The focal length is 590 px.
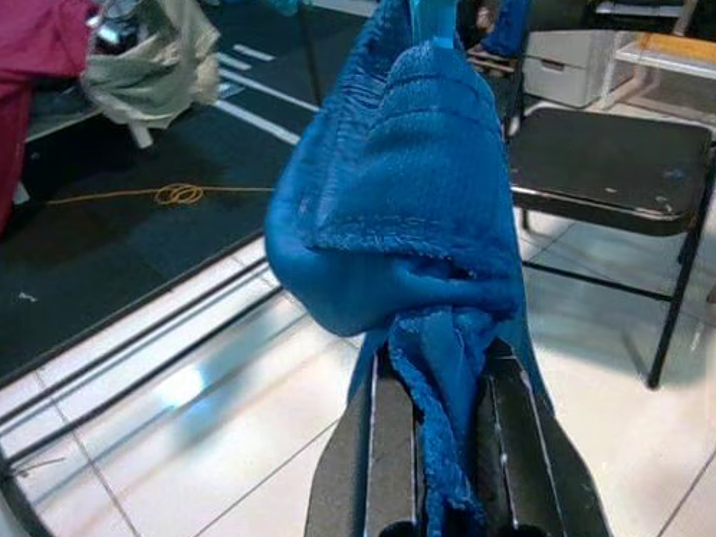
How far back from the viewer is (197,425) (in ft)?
3.592

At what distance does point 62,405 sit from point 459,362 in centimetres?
123.8

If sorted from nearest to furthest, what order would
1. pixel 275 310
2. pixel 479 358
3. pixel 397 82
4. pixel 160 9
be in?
pixel 479 358 → pixel 397 82 → pixel 160 9 → pixel 275 310

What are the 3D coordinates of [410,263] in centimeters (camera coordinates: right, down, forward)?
(0.8, -0.1, 8.9)

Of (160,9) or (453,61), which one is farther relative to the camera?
(160,9)

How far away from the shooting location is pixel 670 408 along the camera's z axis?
100.5 cm

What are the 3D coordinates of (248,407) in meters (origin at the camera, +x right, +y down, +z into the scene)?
(-0.207, 0.262, 1.109)

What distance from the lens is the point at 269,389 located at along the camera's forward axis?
1.133m

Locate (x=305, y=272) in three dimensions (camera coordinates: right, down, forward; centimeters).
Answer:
(-1.1, 0.1, 12.0)

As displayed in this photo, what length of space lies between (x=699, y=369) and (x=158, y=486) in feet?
3.303

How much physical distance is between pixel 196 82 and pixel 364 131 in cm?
90.2

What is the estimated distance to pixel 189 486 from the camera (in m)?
1.002

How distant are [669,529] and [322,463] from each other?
988mm

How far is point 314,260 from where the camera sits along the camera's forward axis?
0.118 m

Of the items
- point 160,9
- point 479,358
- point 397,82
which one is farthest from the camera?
point 160,9

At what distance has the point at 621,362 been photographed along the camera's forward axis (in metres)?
1.093

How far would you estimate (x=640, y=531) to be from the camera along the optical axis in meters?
0.853

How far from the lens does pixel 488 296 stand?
3.42 inches

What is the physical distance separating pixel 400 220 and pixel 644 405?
42.72 inches

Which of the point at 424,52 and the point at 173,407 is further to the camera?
the point at 173,407

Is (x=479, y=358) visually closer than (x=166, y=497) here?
Yes

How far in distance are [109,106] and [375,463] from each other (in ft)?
3.075

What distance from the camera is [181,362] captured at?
1.218m
